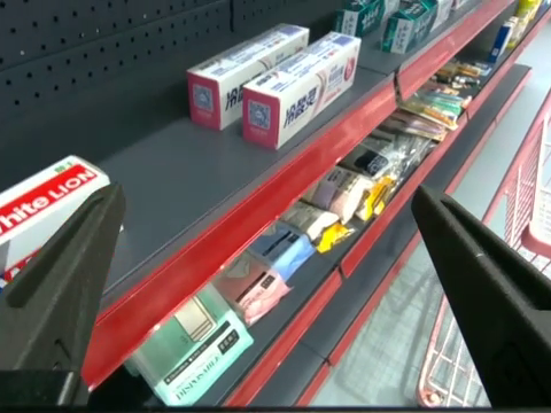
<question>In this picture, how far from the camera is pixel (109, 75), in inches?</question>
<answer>20.3 inches</answer>
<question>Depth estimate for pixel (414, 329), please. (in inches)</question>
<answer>51.1 inches</answer>
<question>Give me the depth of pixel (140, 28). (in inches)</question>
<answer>20.8 inches</answer>
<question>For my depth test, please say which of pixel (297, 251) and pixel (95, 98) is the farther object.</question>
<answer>pixel (297, 251)</answer>
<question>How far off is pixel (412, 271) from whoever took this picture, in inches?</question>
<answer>57.4 inches</answer>
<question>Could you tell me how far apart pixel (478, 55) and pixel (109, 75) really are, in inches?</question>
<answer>64.3 inches</answer>
